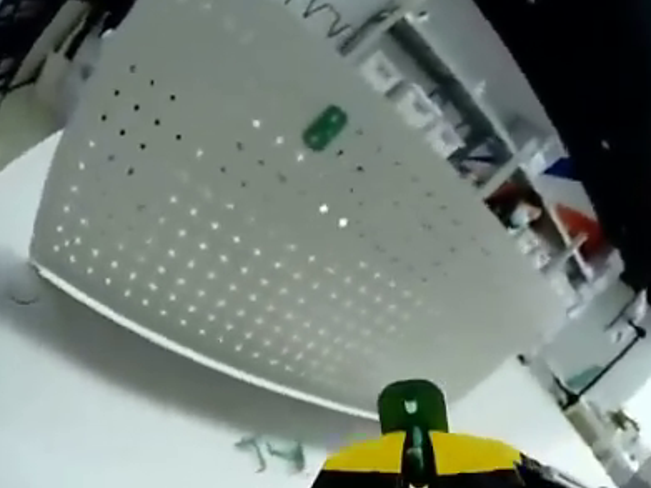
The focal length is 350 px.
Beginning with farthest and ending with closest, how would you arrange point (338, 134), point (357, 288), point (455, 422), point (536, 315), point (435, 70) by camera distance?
1. point (435, 70)
2. point (455, 422)
3. point (536, 315)
4. point (357, 288)
5. point (338, 134)

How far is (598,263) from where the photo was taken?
12.075 feet

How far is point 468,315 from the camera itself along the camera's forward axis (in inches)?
18.29

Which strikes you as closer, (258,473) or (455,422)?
(258,473)

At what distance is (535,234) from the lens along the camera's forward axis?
3.14m

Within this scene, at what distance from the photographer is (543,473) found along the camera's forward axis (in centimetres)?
13.3

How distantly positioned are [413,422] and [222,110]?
278 mm

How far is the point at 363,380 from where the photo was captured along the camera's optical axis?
49.9 centimetres

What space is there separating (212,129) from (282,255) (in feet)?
0.48

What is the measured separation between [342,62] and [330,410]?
476 millimetres

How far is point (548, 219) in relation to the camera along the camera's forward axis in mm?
2986

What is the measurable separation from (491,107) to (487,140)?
345mm

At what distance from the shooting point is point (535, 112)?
9.517 ft

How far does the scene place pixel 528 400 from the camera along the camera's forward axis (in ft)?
4.12

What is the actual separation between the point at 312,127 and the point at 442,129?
219.7 cm

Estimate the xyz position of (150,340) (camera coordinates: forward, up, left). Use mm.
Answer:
(391, -111, 223)

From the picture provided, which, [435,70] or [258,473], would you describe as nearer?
[258,473]

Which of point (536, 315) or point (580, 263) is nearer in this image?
point (536, 315)

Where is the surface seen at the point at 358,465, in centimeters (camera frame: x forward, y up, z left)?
(8.1, -5.9, -0.6)

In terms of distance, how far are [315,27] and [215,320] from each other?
2.67m

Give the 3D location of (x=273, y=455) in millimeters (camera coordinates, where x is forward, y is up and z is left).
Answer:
(375, -252, 77)

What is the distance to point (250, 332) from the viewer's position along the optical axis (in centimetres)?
41.5

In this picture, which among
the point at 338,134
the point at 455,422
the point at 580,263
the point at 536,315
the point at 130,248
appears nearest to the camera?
the point at 338,134
